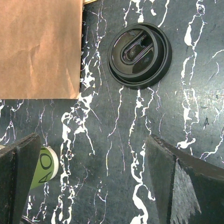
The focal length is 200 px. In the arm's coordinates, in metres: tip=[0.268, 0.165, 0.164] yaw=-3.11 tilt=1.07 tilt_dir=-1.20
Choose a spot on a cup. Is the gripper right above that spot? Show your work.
Cup: pixel (44, 165)
Where the gripper would land: (152, 135)
Error right in the image ≈ -0.169 m
Error up in the image ≈ -0.047 m
Image right, in the arm's axes = (cos(yaw), sin(yaw)) = (cos(-3.11), sin(-3.11)) = (-1.000, -0.032)
Image up, in the arm's axes = (-sin(yaw), cos(yaw)) = (0.032, -1.000)
Move = error right × image right + error up × image up = -0.169 × (-1.000, -0.032) + (-0.047) × (0.032, -1.000) = (0.167, 0.052) m
New position = tip + move = (0.268, 0.165) + (0.167, 0.052) = (0.435, 0.217) m
Length of the move = √(0.167² + 0.052²) = 0.175 m
Lined up (within 0.02 m)? 0.175 ≥ 0.02, so no
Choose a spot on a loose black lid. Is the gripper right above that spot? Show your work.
Loose black lid: pixel (139, 55)
Where the gripper would land: (152, 135)
Error right in the image ≈ -0.003 m
Error up in the image ≈ 0.104 m
Image right, in the arm's axes = (cos(yaw), sin(yaw)) = (cos(-3.11), sin(-3.11)) = (-1.000, -0.032)
Image up, in the arm's axes = (-sin(yaw), cos(yaw)) = (0.032, -1.000)
Move = error right × image right + error up × image up = -0.003 × (-1.000, -0.032) + 0.104 × (0.032, -1.000) = (0.006, -0.104) m
New position = tip + move = (0.268, 0.165) + (0.006, -0.104) = (0.274, 0.061) m
Length of the move = √(0.006² + (-0.104)²) = 0.104 m
Lined up (within 0.02 m)? 0.104 ≥ 0.02, so no
